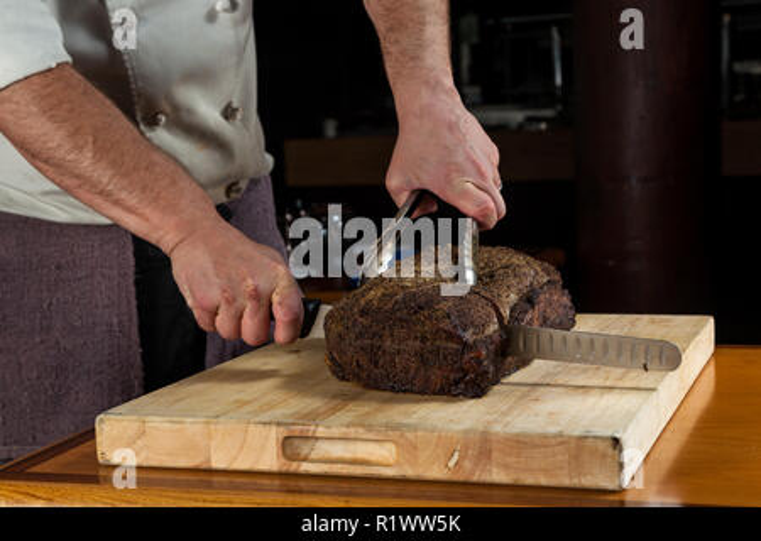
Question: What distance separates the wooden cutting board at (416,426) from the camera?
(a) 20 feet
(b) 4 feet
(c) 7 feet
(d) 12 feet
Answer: b

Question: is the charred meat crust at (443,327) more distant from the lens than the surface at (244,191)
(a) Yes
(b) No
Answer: b

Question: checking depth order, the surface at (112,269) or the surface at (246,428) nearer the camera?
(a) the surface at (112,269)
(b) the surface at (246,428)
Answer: b

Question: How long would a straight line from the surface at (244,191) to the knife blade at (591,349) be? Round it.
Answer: 2 feet

